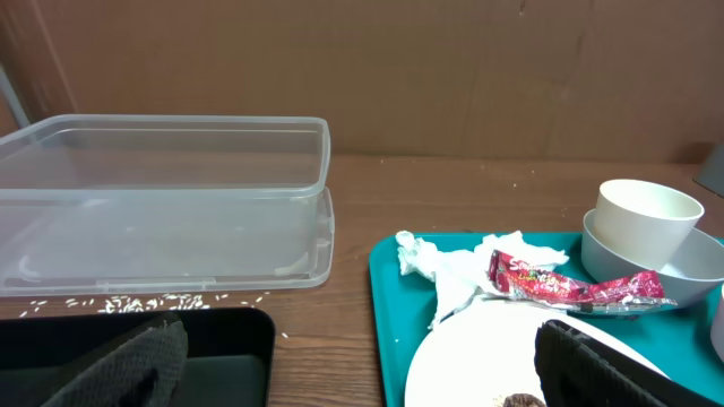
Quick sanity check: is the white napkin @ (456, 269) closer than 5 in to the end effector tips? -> no
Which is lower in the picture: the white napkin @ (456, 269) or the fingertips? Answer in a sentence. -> In the picture, the fingertips appear lower than the white napkin @ (456, 269).
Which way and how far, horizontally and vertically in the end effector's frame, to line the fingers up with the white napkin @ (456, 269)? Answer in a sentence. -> The in-plane displacement from the gripper axis to the white napkin @ (456, 269) amounts to 8.7 cm to the right and 13.3 cm down.
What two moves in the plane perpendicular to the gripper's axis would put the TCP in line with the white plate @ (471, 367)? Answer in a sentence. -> To center the white plate @ (471, 367) on the tool axis, the gripper moves 7.9 cm to the right and 15.1 cm down.
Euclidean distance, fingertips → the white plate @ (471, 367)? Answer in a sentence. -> Measured at the fingertips, my distance to the white plate @ (471, 367) is 20.6 cm.
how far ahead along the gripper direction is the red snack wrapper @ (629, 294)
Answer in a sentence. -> Along where the gripper points, the separation between its tips and the red snack wrapper @ (629, 294) is 15.9 cm.
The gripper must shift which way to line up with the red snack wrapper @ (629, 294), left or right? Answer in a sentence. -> To grasp the red snack wrapper @ (629, 294), the jaws have to slide right.
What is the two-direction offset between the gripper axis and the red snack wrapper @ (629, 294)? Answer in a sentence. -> The alignment correction needed for the red snack wrapper @ (629, 294) in the end effector's frame is 21.3 cm to the right and 12.0 cm down.
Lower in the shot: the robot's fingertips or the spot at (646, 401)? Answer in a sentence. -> In the shot, the spot at (646, 401) appears lower than the robot's fingertips.
